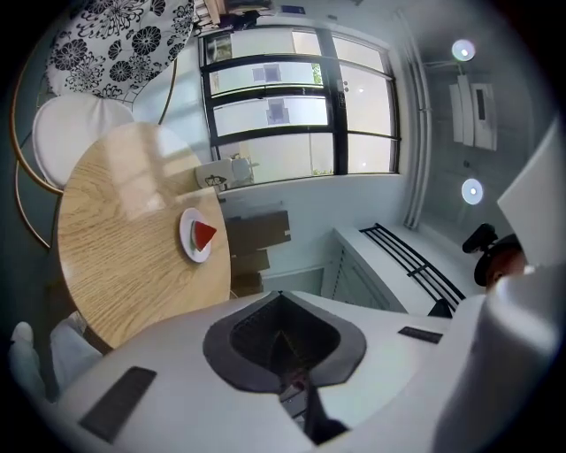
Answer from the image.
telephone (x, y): No telephone in this image.
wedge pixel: <203, 234>
